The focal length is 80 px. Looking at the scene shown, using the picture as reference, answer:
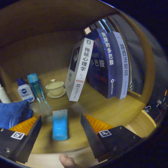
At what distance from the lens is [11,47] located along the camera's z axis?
205 mm

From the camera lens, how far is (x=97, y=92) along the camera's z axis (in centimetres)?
32.0

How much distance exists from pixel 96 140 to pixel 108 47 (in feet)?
0.778

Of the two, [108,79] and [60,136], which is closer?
[60,136]

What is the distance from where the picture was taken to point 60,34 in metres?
0.307

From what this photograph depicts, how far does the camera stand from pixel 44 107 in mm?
239

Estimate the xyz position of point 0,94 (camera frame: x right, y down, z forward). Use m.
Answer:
(-0.330, 0.047, 0.166)

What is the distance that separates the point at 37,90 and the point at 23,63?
0.174 metres

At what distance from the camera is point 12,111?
123 millimetres

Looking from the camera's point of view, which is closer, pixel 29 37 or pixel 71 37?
pixel 29 37

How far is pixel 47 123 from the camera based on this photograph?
16.8 centimetres

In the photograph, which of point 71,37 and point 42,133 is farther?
point 71,37

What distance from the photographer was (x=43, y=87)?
346mm

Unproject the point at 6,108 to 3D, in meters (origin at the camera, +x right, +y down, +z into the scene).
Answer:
(-0.233, 0.091, 0.133)

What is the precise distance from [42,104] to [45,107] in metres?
0.029

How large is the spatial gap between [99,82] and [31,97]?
0.301m

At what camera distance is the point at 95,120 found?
0.121 metres

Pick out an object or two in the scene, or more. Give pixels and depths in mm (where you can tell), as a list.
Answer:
- wooden countertop (111,109): 210 mm
- clear blue bottle (36,87)
- blue tube (59,125): 137 mm
- small lotion bottle (25,91): 251 mm
- blue towel (9,115): 105 mm
- lidded teacup (55,88): 278 mm
